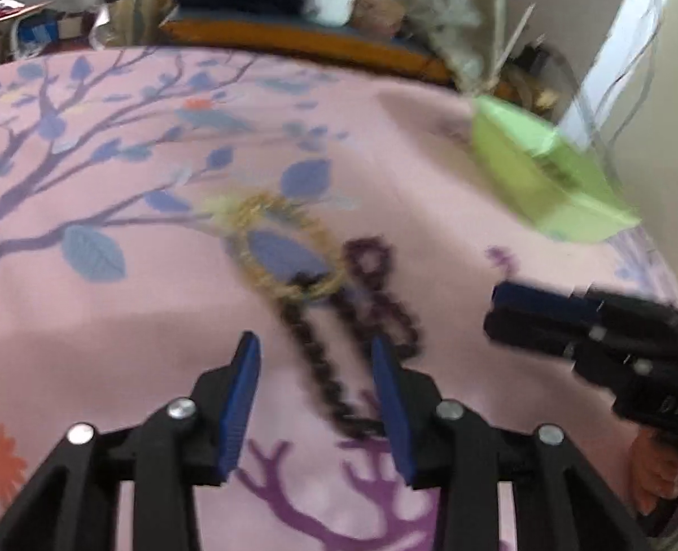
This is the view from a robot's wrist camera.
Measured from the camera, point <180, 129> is 211mm away.
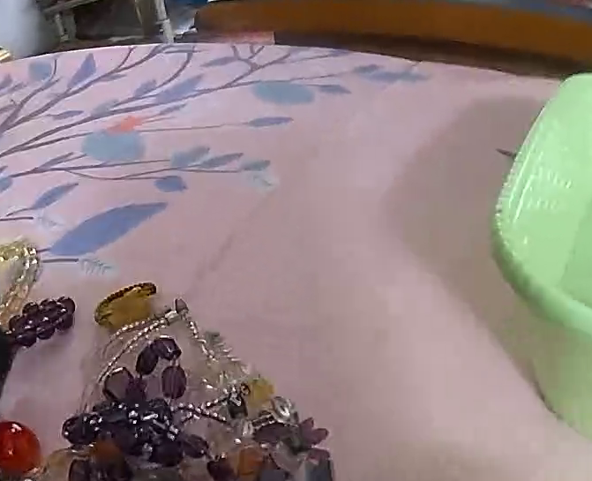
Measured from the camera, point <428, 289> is 176mm away.
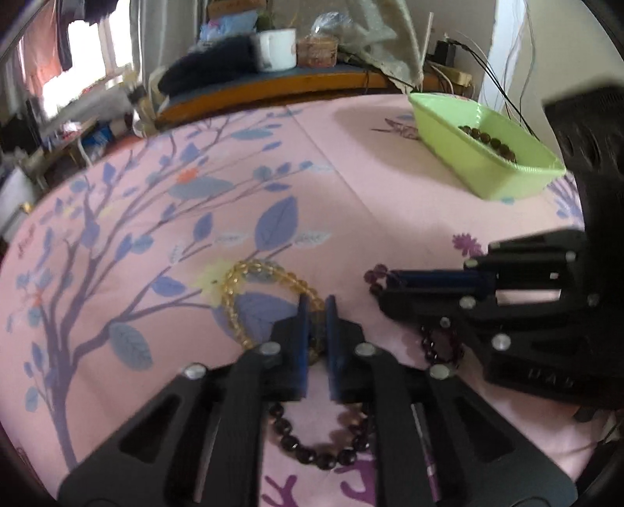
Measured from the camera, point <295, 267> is 143mm away.
